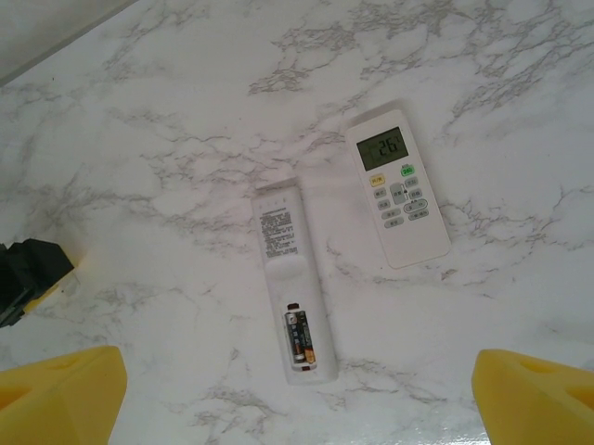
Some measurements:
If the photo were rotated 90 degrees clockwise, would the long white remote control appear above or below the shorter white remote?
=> Above
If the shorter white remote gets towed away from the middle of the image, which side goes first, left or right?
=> Right
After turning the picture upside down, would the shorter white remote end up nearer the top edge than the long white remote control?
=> No
